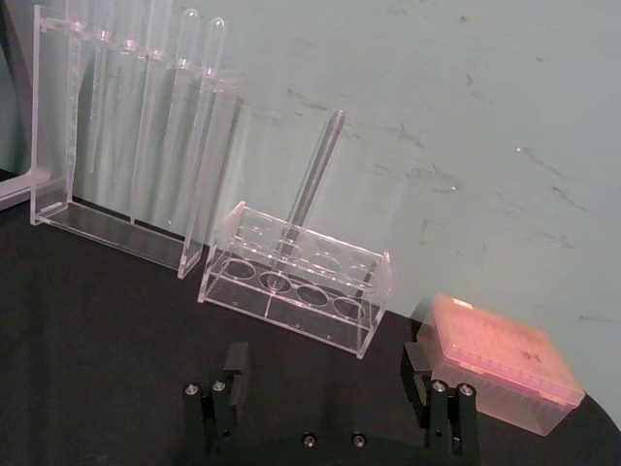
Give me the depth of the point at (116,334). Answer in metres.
About 0.279 metres

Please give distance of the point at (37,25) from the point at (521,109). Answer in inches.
About 15.5 inches

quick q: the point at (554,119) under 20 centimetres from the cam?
No

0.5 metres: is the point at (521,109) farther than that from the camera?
No

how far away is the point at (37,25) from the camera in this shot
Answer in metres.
About 0.287 metres

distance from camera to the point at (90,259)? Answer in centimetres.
About 33.9 centimetres

